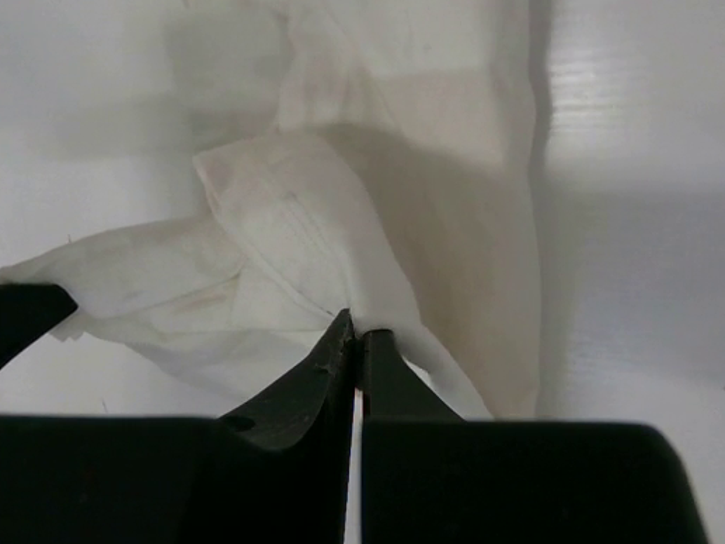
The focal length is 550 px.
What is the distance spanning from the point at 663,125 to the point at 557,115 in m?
0.038

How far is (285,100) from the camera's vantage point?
0.254 meters

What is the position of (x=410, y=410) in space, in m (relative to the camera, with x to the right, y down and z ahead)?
(0.007, 0.021, 0.083)

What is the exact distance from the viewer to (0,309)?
0.716 ft

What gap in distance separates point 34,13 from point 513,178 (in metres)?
0.315

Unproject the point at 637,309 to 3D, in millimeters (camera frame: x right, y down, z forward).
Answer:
(110, 15, 216)

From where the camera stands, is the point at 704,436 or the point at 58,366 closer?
the point at 704,436

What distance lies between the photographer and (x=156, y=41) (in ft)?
0.969

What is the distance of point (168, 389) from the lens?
39.2 centimetres

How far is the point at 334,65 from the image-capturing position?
0.235 meters

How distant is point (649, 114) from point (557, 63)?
0.038 m

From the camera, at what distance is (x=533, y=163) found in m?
0.217

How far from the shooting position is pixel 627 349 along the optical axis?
223 mm

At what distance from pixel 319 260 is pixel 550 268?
110 mm

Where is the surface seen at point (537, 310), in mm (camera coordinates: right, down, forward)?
(73, 16, 227)

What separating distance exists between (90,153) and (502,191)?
0.888 ft

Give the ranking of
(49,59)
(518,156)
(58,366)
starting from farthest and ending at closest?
(58,366) > (49,59) > (518,156)

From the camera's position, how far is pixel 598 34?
19.1cm

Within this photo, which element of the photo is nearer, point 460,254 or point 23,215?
point 460,254

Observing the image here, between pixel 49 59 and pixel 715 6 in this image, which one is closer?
pixel 715 6

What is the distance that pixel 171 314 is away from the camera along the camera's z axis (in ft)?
0.719

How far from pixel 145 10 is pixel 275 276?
0.199 m

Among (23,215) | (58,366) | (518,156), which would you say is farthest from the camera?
(58,366)
